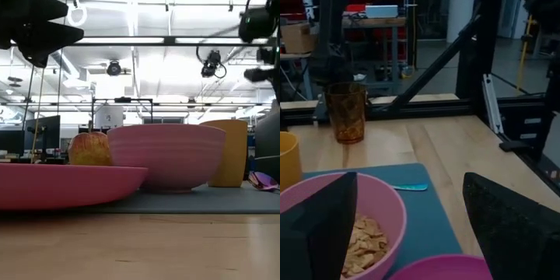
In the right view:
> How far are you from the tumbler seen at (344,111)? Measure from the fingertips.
I'd put it at 16.9 inches.
